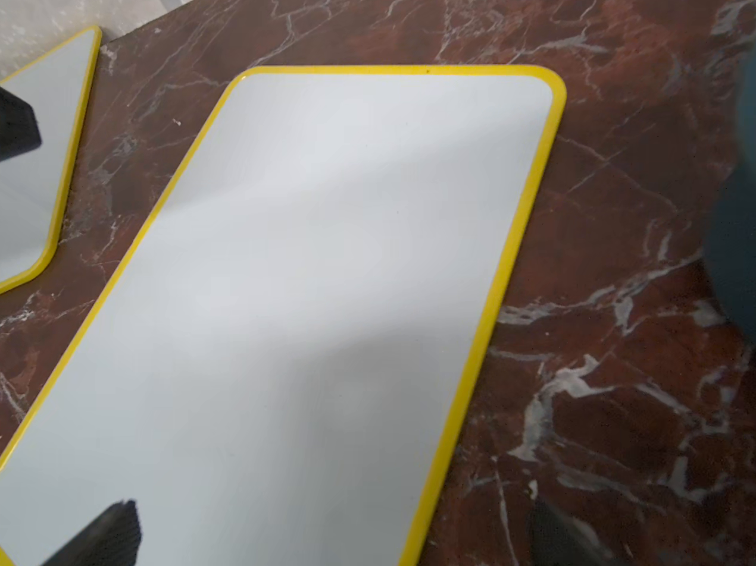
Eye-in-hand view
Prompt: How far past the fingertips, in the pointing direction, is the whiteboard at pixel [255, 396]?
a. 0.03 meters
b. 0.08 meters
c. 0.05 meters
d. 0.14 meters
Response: b

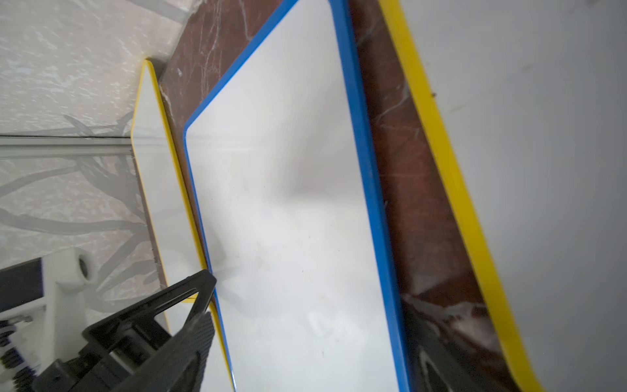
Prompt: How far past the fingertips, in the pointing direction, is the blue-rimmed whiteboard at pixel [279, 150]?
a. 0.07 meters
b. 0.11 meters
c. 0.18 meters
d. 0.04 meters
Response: a

